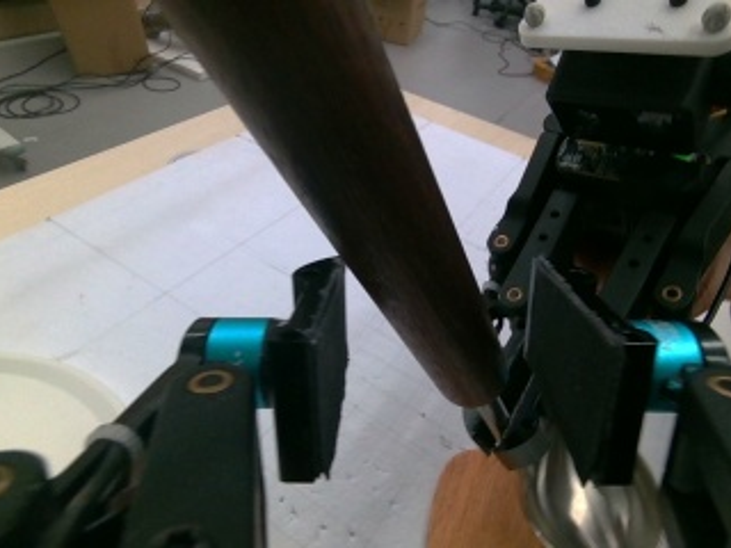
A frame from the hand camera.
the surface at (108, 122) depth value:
180 cm
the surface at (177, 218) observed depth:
41 cm
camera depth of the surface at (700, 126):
14 cm
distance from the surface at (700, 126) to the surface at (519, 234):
6 cm
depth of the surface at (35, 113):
178 cm
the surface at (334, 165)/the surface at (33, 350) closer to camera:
the surface at (334, 165)
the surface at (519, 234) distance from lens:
17 cm
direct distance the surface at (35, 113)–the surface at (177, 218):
177 cm
